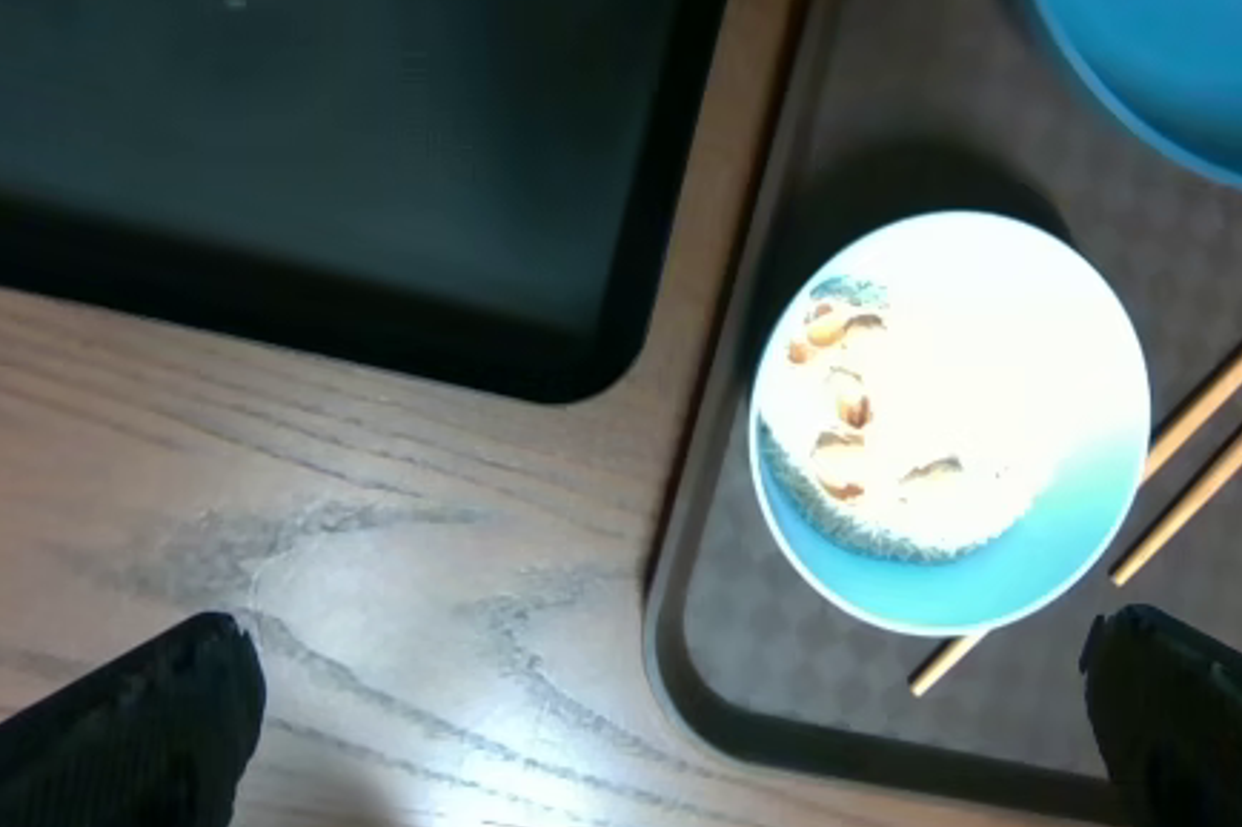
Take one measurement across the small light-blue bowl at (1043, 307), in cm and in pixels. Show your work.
Actual size ≈ 12.3 cm
Edges: (948, 213), (948, 633)
Size in pixels = 633 − 213 = 420 px
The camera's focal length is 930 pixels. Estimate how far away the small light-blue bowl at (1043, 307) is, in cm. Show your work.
Depth = focal length × actual size / size in pixels = 930 × 12.3 / 420 = 27.2 cm
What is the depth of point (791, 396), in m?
0.290
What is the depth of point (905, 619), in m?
0.268
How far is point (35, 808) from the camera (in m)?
0.067
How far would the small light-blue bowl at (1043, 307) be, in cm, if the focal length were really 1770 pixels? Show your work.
Depth = focal length × actual size / size in pixels = 1770 × 12.3 / 420 = 51.8 cm
